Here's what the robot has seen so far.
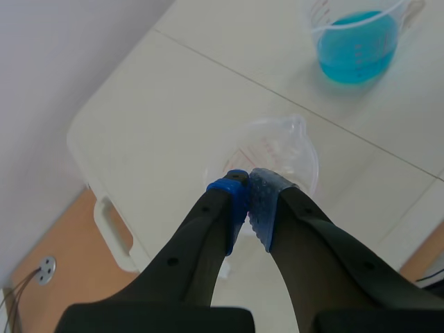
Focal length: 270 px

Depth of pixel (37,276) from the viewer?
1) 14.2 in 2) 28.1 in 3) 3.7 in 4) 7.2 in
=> 2) 28.1 in
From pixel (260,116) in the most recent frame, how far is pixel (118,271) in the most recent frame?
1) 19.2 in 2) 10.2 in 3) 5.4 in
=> 1) 19.2 in
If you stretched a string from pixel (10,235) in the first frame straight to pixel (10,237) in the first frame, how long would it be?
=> 0.3 in
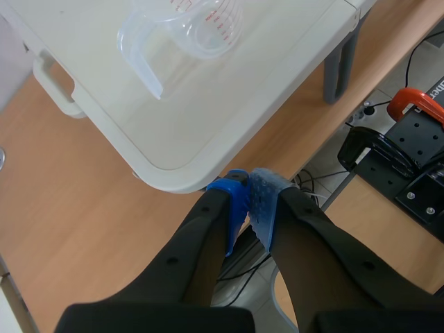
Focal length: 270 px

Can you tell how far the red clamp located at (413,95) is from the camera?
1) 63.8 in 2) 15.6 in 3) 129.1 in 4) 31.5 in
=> 2) 15.6 in
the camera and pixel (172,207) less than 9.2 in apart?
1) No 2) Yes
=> 1) No
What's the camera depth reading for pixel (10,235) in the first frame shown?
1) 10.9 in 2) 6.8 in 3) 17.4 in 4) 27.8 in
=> 4) 27.8 in
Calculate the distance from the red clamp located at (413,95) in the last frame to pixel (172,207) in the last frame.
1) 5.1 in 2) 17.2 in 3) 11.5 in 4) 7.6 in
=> 2) 17.2 in
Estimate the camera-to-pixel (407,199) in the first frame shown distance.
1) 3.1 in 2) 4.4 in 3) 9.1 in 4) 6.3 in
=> 3) 9.1 in
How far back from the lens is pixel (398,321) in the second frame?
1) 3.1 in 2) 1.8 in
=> 2) 1.8 in
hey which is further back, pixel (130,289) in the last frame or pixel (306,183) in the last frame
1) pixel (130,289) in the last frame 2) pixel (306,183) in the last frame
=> 2) pixel (306,183) in the last frame
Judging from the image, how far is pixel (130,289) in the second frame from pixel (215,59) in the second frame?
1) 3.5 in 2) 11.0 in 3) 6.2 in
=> 2) 11.0 in
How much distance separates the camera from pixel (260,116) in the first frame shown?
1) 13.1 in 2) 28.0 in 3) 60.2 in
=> 1) 13.1 in
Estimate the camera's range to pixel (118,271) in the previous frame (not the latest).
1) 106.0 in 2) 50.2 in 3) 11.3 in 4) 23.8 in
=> 4) 23.8 in
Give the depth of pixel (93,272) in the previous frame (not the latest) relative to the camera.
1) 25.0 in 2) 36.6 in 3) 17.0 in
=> 1) 25.0 in
